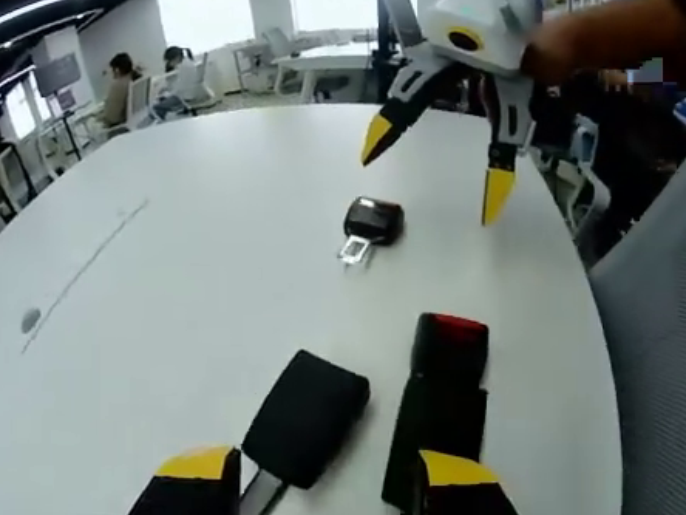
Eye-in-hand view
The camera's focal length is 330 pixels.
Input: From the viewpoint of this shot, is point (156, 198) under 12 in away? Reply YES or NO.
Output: NO
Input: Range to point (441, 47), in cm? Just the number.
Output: 21.1
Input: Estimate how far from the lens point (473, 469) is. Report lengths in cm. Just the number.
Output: 8.1
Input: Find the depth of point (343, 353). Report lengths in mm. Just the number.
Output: 229
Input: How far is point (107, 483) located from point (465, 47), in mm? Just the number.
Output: 411
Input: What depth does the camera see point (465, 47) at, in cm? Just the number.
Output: 19.5
